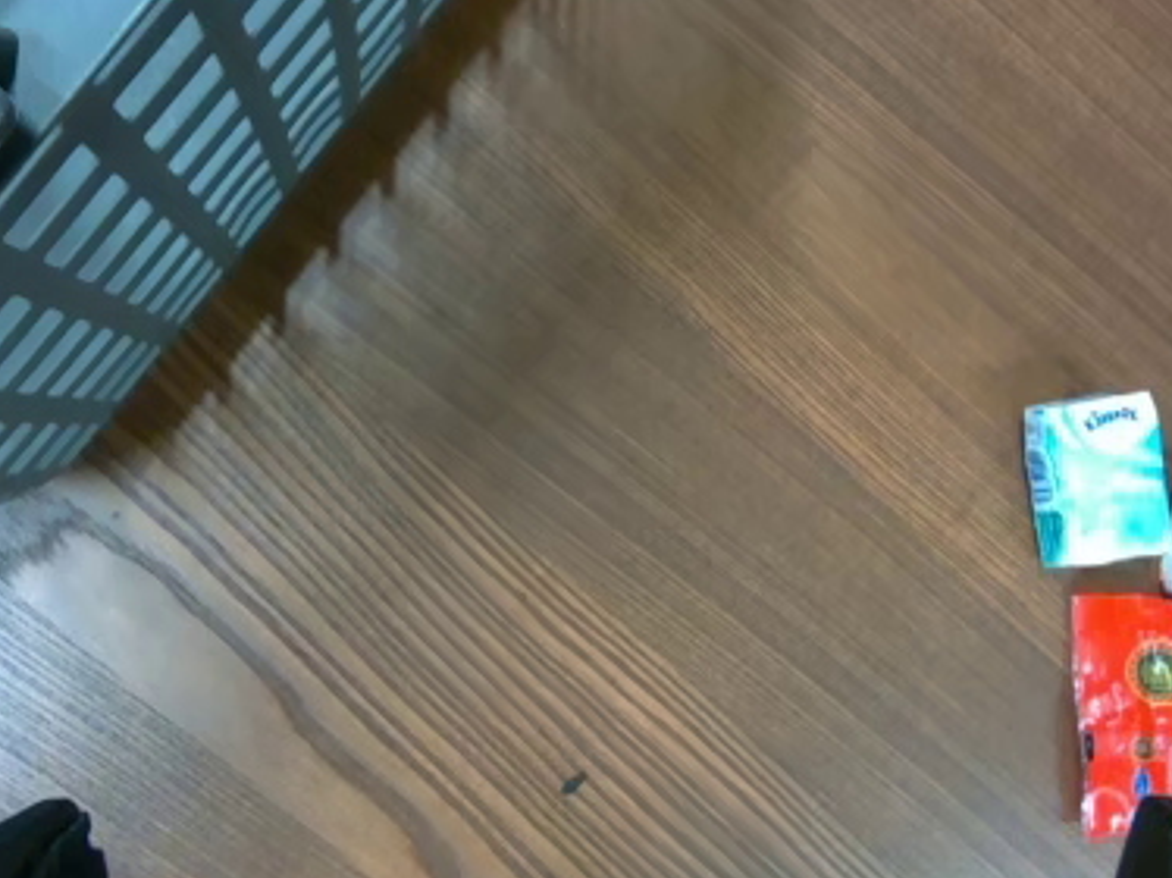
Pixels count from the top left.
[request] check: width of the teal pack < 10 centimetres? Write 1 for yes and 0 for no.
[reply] 1
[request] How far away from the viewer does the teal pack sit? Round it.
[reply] 44 centimetres
